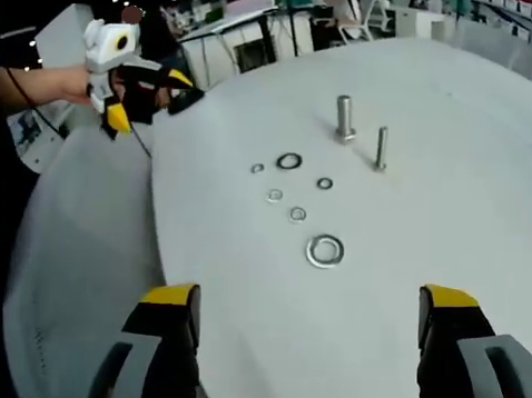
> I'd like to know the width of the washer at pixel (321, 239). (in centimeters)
3.5 cm
